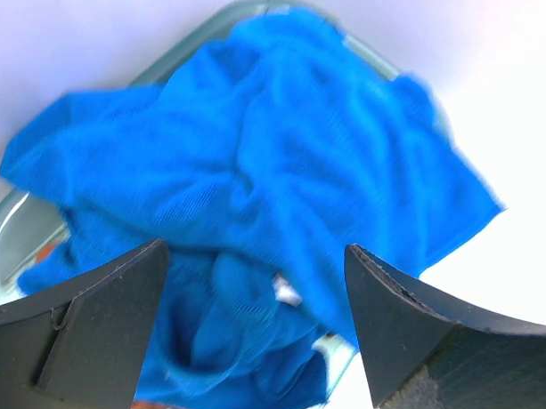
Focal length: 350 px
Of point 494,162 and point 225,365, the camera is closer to point 225,365.
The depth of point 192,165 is 19.7 centimeters.
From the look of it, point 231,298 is 17.4 centimeters from the camera.
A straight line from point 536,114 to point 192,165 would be 27.8 centimeters long.
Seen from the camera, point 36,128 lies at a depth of 20.6 centimeters.
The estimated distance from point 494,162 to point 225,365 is 32.0 centimeters.
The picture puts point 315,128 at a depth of 21.3 centimeters.
